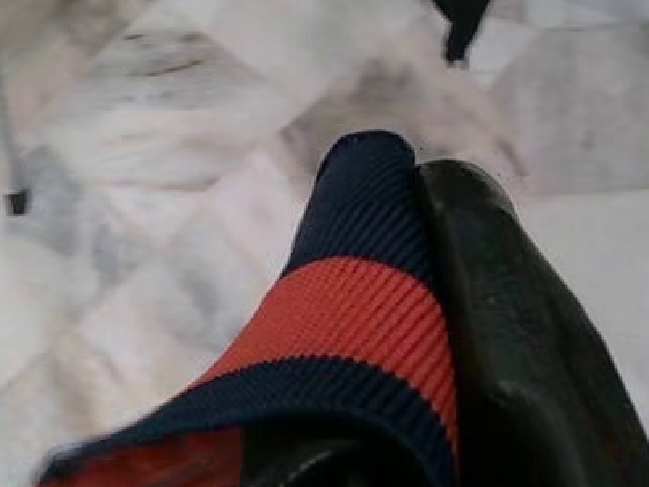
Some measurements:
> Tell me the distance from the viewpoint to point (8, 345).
Maybe 0.839 m.
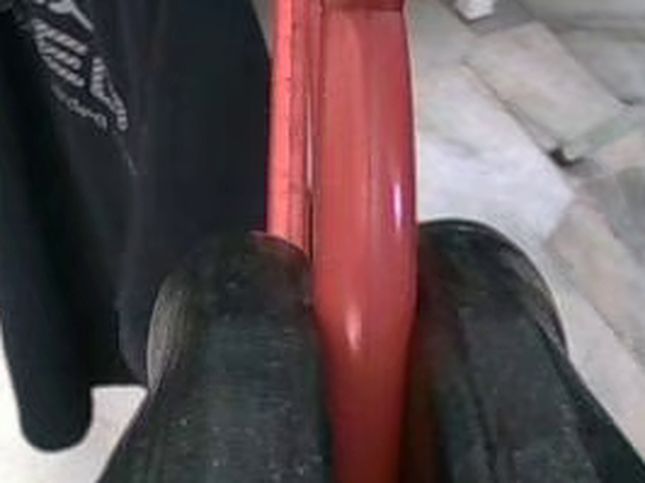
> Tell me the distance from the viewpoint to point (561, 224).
Maybe 1.093 m.
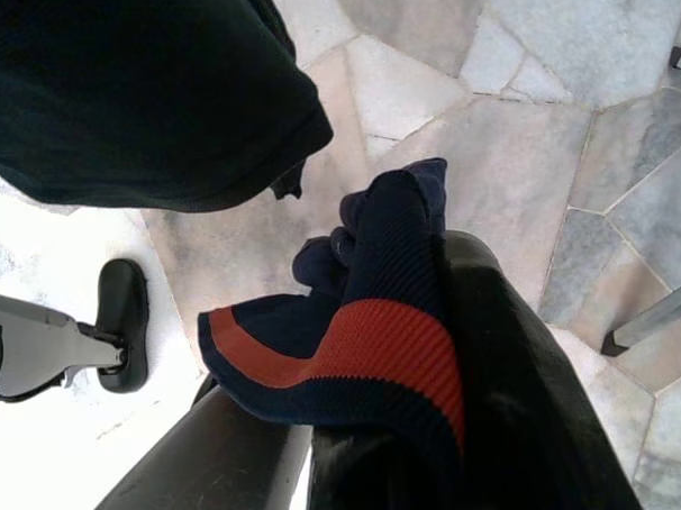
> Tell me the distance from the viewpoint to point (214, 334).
Maybe 0.116 m.
